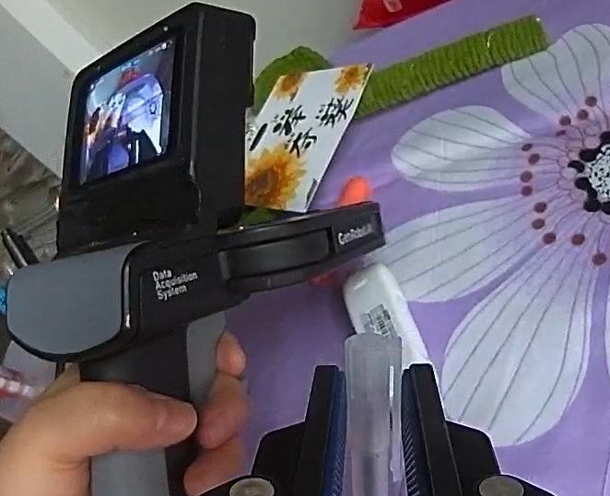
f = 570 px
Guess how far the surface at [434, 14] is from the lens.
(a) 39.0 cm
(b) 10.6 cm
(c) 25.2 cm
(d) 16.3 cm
(a)
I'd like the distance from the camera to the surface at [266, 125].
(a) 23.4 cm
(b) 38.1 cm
(b)
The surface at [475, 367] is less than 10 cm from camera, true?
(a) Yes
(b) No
(b)
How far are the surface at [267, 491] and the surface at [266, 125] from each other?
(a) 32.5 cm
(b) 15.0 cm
(a)
